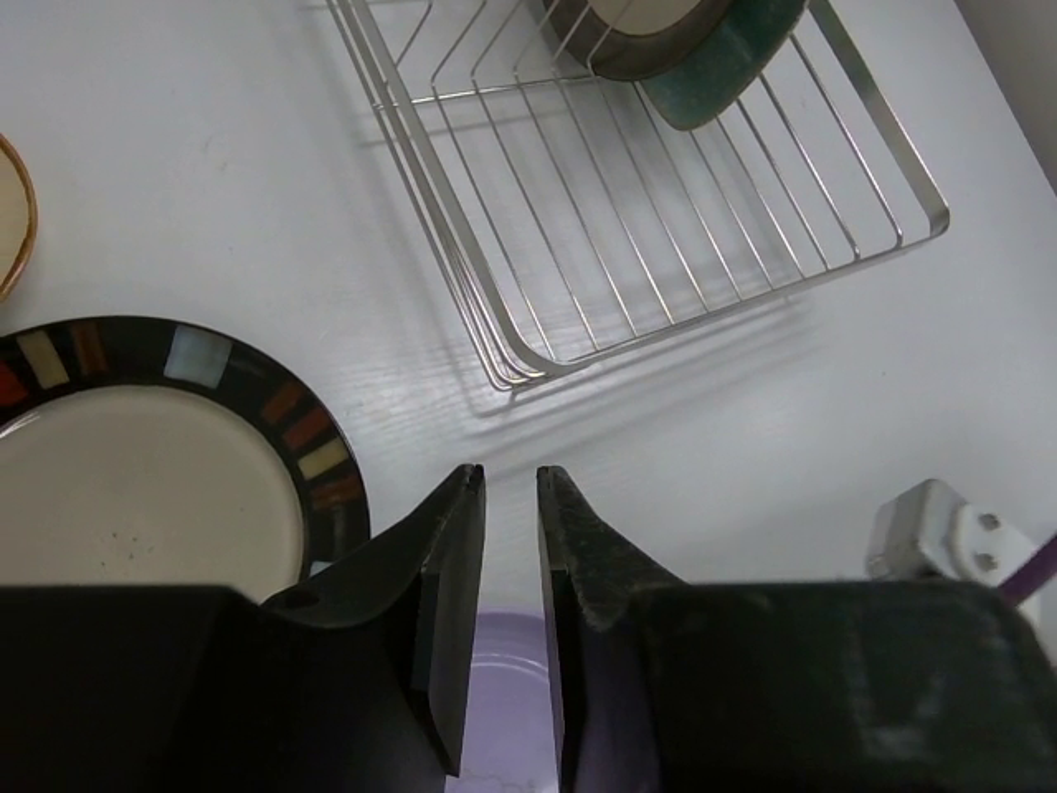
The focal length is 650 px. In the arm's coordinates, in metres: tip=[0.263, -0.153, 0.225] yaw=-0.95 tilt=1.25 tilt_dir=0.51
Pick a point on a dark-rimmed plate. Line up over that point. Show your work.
Dark-rimmed plate: at (149, 479)
Spot straight below the gripper: (403, 568)
Gap right in the picture ~ -0.127 m
Gap up in the picture ~ 0.038 m
Picture right, in the arm's axes = (cos(yaw), sin(yaw)) = (cos(-0.95), sin(-0.95)) = (0.582, -0.813)
Picture up, in the arm's axes = (-sin(yaw), cos(yaw)) = (0.813, 0.582)
Move = gap right * picture right + gap up * picture up = -0.127 * (0.582, -0.813) + 0.038 * (0.813, 0.582) = (-0.043, 0.125) m
Target = tip + move = (0.263, -0.153) + (-0.043, 0.125) = (0.220, -0.028) m
Length of the move = sqrt((-0.043)**2 + 0.125**2) = 0.132 m
Lined up before the move (within 0.02 m)? 0.132 >= 0.02, so no
